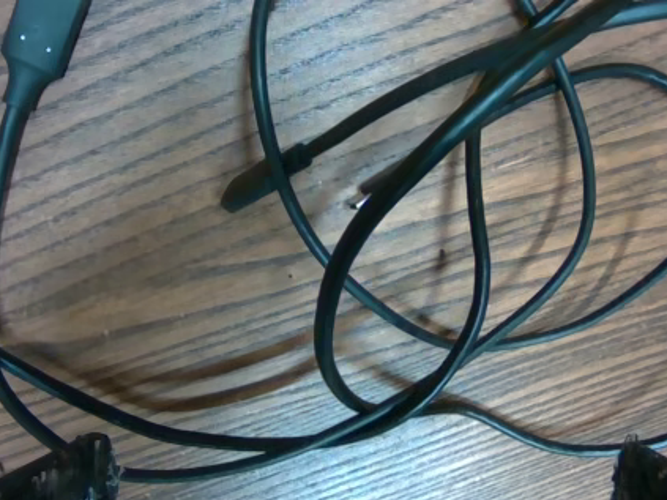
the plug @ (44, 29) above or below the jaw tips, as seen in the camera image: above
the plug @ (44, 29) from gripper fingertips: 139mm
